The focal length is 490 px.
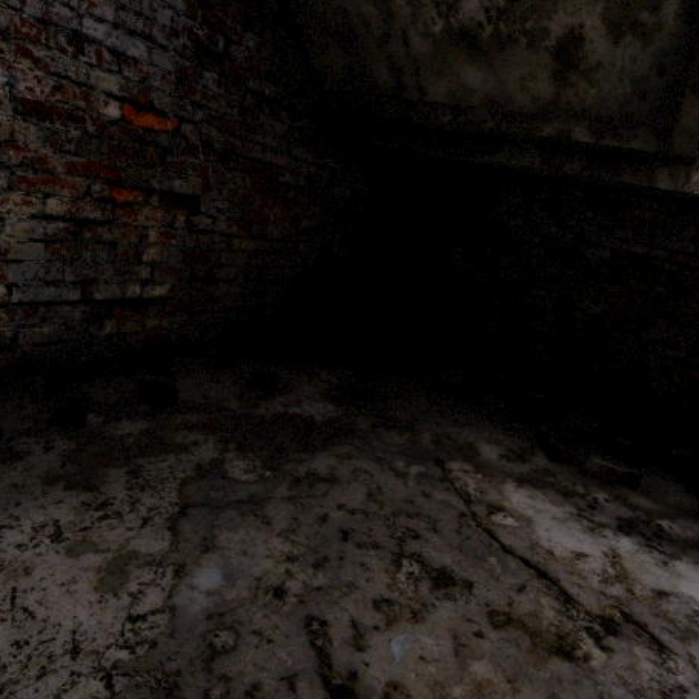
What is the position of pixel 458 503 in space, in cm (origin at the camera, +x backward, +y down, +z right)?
(-194, 63, 45)

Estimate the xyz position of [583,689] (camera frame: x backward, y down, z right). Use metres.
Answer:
(-1.16, 0.88, 0.61)

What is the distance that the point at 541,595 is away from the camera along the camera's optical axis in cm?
147

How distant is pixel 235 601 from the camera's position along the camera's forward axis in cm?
130

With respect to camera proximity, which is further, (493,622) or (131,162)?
(131,162)

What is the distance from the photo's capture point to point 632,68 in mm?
2217

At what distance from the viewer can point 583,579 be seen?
1576 millimetres

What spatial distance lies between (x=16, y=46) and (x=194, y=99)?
837 mm

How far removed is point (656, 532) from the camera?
1.95 m

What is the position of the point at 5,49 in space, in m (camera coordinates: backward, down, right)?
(-2.10, -1.12, -1.28)

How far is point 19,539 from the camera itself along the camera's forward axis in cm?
141

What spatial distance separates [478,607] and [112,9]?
281cm

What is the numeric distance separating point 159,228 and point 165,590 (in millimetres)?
2077

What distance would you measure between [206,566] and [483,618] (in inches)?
31.9

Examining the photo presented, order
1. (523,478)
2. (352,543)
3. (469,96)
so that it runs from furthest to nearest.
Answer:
1. (469,96)
2. (523,478)
3. (352,543)

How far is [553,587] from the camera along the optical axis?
1518mm

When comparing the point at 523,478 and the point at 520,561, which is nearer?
the point at 520,561

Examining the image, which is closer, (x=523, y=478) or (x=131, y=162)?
(x=523, y=478)

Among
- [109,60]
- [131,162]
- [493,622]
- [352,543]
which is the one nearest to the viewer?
[493,622]

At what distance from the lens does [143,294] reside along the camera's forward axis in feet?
9.46

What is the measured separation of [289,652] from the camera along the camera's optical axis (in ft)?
3.82

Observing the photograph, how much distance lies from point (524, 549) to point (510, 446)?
94 cm

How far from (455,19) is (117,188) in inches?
73.0
